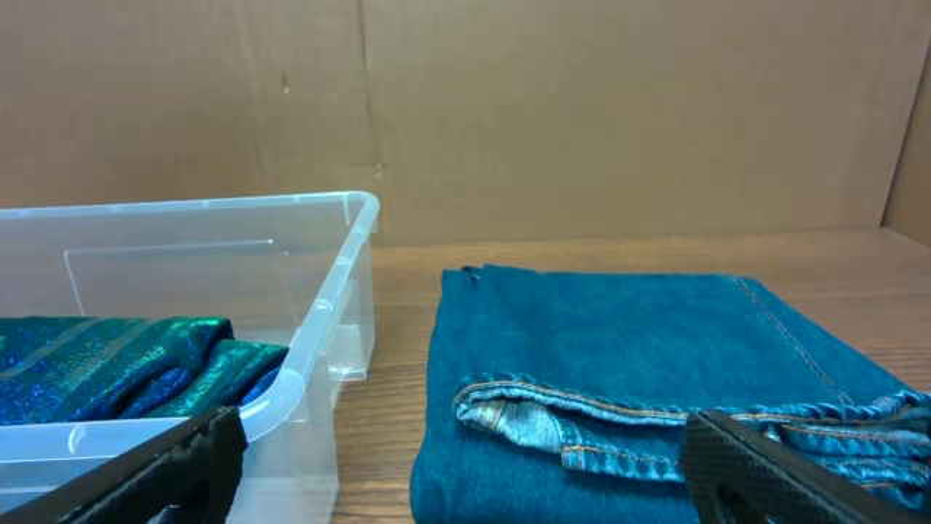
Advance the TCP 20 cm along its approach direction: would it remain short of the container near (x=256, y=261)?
Yes
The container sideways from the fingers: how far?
Left by 18.8 cm
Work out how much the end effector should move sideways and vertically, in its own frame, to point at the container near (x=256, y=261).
Left by 18.8 cm, down by 10.8 cm
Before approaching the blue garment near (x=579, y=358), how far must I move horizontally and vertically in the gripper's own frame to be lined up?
Right by 8.2 cm, down by 12.9 cm
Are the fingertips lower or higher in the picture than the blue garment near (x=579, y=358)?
Lower
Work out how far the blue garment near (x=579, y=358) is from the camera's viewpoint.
Roughly 33.1 cm
